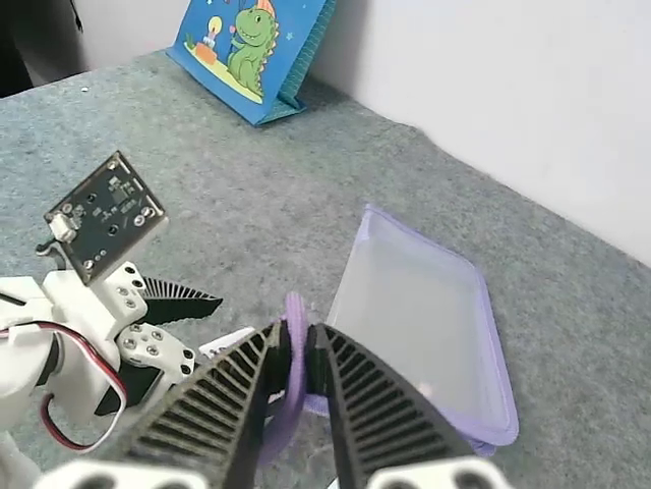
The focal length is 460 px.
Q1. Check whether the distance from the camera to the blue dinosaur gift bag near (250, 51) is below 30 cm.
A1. No

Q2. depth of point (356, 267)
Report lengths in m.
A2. 0.425

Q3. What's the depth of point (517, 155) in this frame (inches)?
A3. 20.1

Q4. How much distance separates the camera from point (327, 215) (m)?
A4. 0.471

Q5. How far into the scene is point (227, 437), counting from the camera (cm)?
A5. 8.5

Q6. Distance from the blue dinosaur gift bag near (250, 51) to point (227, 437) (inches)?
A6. 22.1

